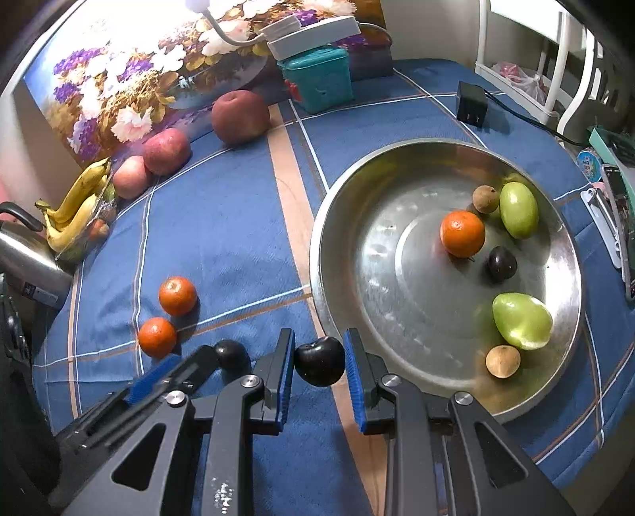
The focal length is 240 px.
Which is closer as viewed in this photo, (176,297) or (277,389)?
(277,389)

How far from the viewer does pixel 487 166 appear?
17.5cm

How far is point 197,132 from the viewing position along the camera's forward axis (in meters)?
0.321

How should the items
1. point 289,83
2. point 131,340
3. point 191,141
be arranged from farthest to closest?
point 191,141 > point 289,83 > point 131,340

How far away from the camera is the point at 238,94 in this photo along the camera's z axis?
239 mm

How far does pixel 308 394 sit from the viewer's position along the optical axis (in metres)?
0.161

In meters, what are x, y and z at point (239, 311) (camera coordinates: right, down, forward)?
(-0.065, 0.033, 0.196)

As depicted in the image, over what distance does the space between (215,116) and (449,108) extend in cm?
31.7

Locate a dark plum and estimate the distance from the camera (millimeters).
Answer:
[320, 361], 113 millimeters

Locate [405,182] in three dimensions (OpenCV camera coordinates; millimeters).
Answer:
(81, -83, 202)

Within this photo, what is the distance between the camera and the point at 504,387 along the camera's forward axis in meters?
0.121

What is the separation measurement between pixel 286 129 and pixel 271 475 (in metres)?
0.371

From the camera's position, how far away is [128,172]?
0.892 feet

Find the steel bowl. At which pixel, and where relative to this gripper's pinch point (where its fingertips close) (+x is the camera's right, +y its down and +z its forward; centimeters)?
(337, 222), offset (1.5, -7.4, 5.2)

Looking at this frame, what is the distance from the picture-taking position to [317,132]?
261 millimetres

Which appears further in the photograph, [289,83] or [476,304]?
[289,83]

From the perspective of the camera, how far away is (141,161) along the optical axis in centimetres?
28.4

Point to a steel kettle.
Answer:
(28,258)

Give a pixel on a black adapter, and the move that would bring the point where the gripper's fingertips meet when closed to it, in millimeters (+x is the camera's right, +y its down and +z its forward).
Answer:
(470, 105), offset (191, -244, 73)

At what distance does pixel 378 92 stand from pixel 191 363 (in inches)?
15.58

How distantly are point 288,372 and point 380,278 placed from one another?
4.51 inches
